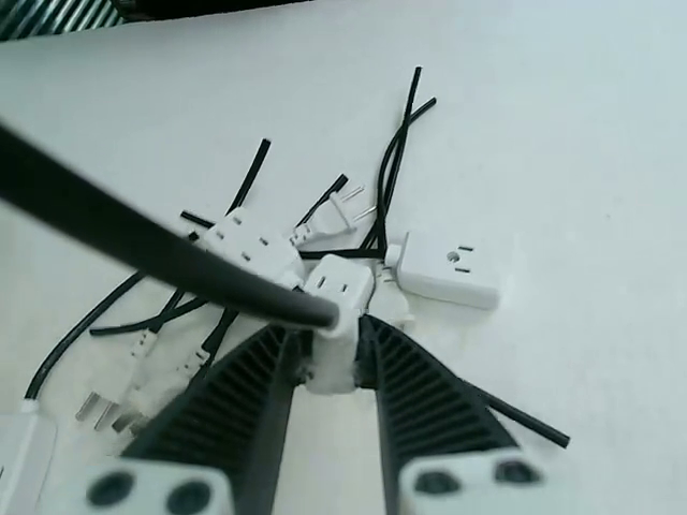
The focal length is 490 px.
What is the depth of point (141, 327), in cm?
26.7
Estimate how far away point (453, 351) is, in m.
0.23
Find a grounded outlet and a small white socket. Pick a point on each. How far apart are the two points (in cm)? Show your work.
Grounded outlet: at (450, 269), depth ≈ 23.7 cm
Small white socket: at (338, 283), depth ≈ 23.9 cm
Offset across the image ≈ 5.5 cm
Depth offset = 23.9 - 23.7 = 0.2 cm
Total distance = √(offset across the image² + depth offset²) = √(5.5² + 0.2²) = 5.5 cm
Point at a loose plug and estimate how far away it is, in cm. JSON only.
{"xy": [327, 217], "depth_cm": 27.3}
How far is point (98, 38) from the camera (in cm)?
44.9
